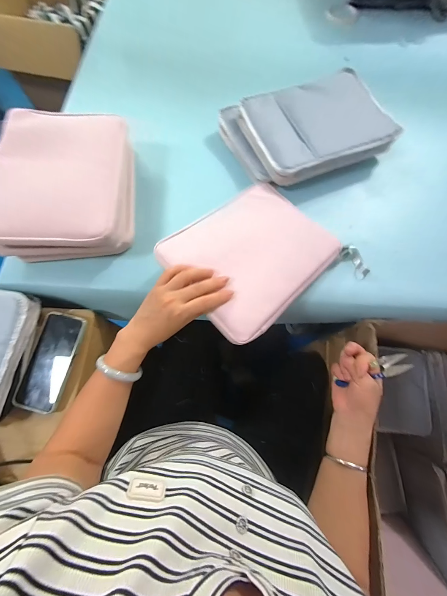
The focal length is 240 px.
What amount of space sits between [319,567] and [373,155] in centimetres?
65.6

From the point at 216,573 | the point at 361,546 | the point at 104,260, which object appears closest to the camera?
the point at 216,573

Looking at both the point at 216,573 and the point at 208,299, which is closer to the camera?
the point at 216,573

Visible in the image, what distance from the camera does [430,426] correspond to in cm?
63.1

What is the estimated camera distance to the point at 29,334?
16.90 inches

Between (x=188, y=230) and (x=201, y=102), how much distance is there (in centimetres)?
57.4

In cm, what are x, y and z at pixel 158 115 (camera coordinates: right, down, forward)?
(-19.9, -56.1, 75.2)

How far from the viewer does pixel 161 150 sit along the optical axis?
1.815 ft

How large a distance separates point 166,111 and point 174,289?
700 millimetres

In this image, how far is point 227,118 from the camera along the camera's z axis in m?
0.54

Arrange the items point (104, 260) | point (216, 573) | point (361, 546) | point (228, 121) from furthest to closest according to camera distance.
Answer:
1. point (228, 121)
2. point (104, 260)
3. point (361, 546)
4. point (216, 573)

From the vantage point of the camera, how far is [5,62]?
1.35 metres

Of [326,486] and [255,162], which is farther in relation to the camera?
[255,162]

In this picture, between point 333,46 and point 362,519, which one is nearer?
point 362,519

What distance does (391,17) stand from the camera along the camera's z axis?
2.291 feet

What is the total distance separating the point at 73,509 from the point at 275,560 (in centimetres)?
17.1

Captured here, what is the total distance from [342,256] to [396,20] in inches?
30.85

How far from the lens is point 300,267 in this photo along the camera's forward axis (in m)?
0.42

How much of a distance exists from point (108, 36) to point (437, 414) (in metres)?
1.33

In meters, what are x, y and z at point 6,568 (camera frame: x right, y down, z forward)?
(-0.125, 0.156, 0.141)

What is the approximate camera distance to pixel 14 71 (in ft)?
4.60

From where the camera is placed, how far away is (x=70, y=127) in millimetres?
459

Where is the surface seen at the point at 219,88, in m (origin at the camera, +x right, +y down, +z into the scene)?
(-0.011, -0.627, 0.732)
